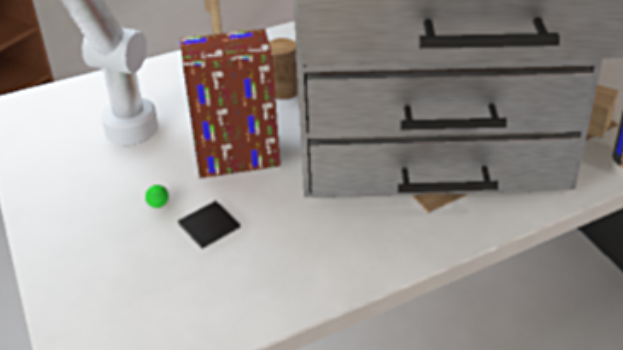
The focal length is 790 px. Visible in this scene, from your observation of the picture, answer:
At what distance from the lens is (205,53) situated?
89.2 centimetres

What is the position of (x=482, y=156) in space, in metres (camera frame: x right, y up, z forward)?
(0.194, 0.021, 0.895)

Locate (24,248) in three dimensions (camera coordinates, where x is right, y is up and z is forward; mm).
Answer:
(-312, -77, 913)

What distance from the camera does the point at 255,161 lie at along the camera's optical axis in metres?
0.983

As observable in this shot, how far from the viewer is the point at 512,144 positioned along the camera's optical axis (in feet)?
2.899

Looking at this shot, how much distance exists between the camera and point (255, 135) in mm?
957

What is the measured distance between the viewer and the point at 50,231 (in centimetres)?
93.1

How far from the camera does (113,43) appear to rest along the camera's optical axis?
940 mm

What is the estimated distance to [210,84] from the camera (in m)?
0.898

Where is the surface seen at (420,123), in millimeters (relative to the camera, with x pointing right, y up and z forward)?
(114, 53, 823)

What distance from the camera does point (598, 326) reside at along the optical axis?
161.6cm

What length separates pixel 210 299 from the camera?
84.6cm
